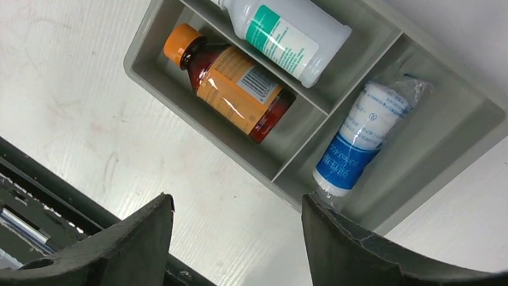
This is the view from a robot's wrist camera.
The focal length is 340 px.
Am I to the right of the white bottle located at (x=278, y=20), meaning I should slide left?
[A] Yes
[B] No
B

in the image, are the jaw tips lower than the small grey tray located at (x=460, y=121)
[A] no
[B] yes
B

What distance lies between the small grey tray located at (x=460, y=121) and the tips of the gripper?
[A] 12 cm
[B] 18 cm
B

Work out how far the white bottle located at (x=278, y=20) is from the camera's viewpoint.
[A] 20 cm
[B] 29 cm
A

